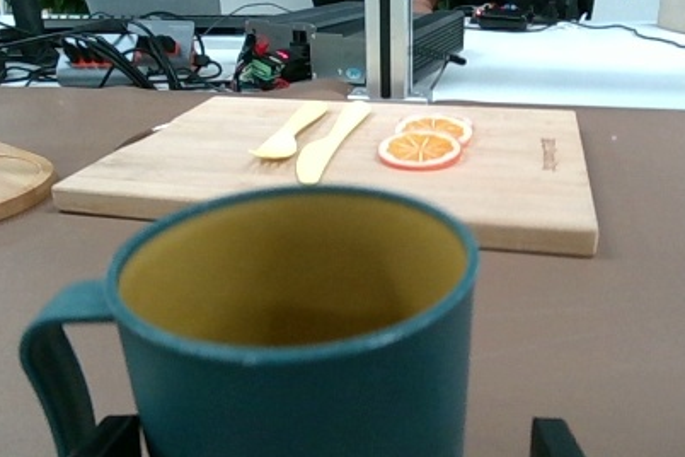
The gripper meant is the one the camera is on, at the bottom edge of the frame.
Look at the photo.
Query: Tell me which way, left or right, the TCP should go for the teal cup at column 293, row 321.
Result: left
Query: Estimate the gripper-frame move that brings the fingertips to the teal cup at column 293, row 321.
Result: left: 12 mm, up: 30 mm and forward: 14 mm
